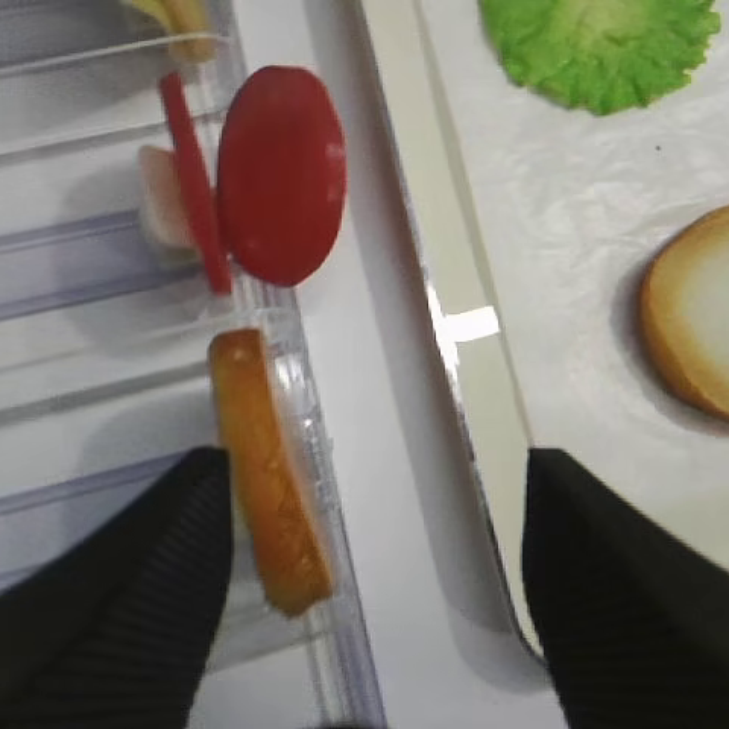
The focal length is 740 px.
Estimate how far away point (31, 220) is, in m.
0.324
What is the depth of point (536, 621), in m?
0.112
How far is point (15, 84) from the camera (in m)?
0.336
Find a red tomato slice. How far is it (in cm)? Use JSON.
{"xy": [281, 178], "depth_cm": 27.7}
